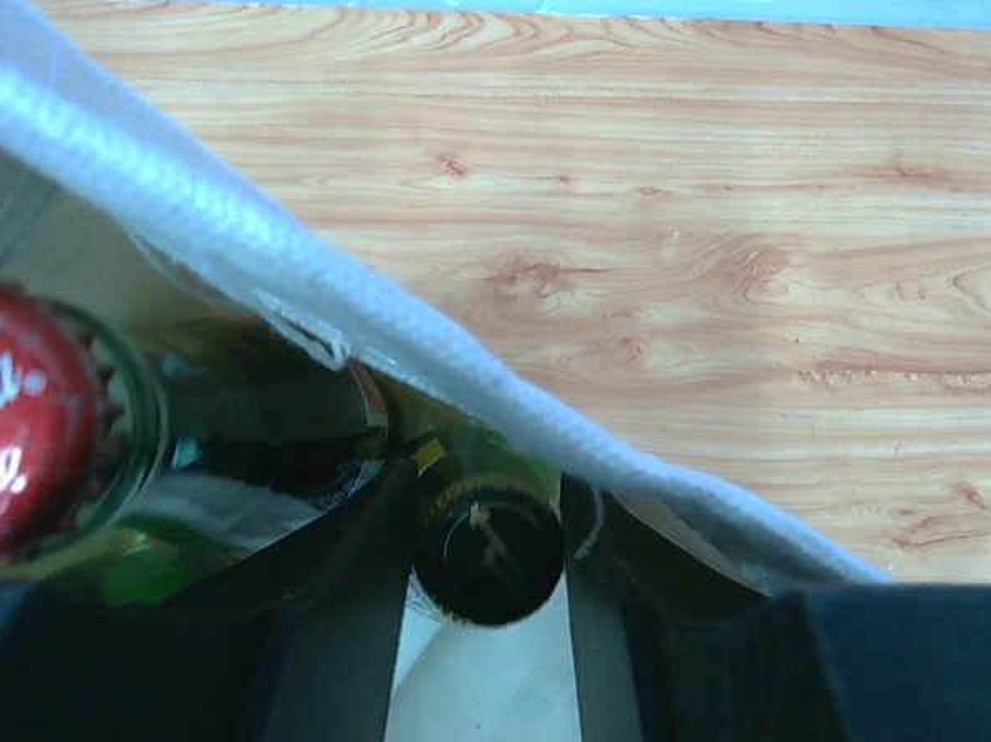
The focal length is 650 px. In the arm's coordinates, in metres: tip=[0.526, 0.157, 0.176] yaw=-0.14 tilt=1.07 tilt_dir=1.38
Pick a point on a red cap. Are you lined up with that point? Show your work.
Red cap: pixel (33, 434)
Spot straight below the gripper: (487, 477)
Offset right in the picture ≈ -0.045 m
Offset up in the picture ≈ -0.002 m
Picture right, in the arm's axes = (cos(yaw), sin(yaw)) = (cos(-0.14), sin(-0.14)) = (0.990, -0.140)
Picture up, in the arm's axes = (-sin(yaw), cos(yaw)) = (0.140, 0.990)
Move = offset right · picture right + offset up · picture up = -0.045 · (0.990, -0.140) + (-0.002) · (0.140, 0.990) = (-0.045, 0.004) m
Target = tip + move = (0.526, 0.157) + (-0.045, 0.004) = (0.481, 0.161) m
Distance to move = √((-0.045)² + 0.004²) = 0.045 m
Lined up (within 0.02 m)? 0.045 ≥ 0.02, so no
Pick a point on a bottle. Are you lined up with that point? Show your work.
Bottle: pixel (488, 560)
Spot straight below the gripper: (487, 477)
Offset right in the picture ≈ -0.001 m
Offset up in the picture ≈ -0.016 m
Picture right, in the arm's axes = (cos(yaw), sin(yaw)) = (cos(-0.14), sin(-0.14)) = (0.990, -0.140)
Picture up, in the arm's axes = (-sin(yaw), cos(yaw)) = (0.140, 0.990)
Move = offset right · picture right + offset up · picture up = -0.001 · (0.990, -0.140) + (-0.016) · (0.140, 0.990) = (-0.003, -0.016) m
Target = tip + move = (0.526, 0.157) + (-0.003, -0.016) = (0.523, 0.141) m
Distance to move = √((-0.003)² + (-0.016)²) = 0.016 m
Lined up (within 0.02 m)? 0.016 < 0.02, so yes
